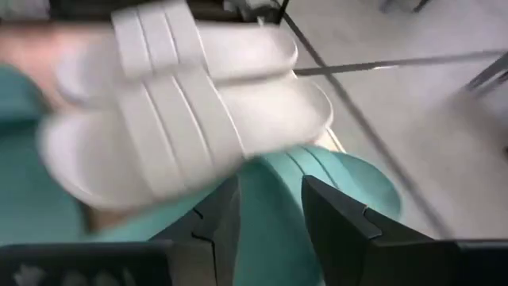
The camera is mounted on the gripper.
offset from gripper axis to the grey slides at column 182, row 111 = 6.3 cm to the left, then 0.7 cm up
TCP to the grey slides at column 182, row 111 along tool axis = 9.5 cm
